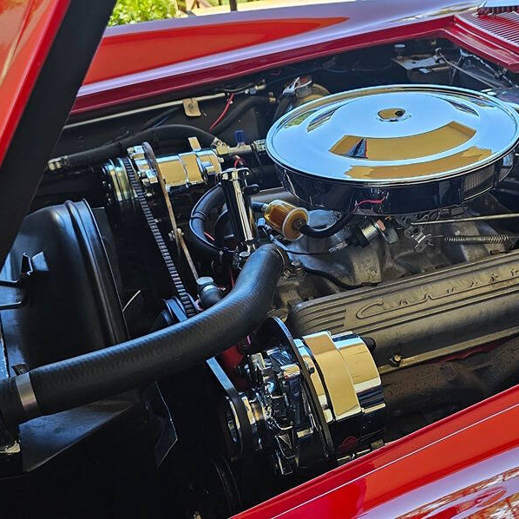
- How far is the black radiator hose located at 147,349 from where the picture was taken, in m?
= 1.15
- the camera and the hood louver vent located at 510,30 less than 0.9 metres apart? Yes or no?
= No
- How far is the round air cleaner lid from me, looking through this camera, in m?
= 1.44
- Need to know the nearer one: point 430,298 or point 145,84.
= point 430,298
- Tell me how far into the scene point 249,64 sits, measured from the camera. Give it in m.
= 1.94
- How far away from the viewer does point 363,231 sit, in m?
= 1.47
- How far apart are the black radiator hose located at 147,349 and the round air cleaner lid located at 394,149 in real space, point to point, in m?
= 0.50
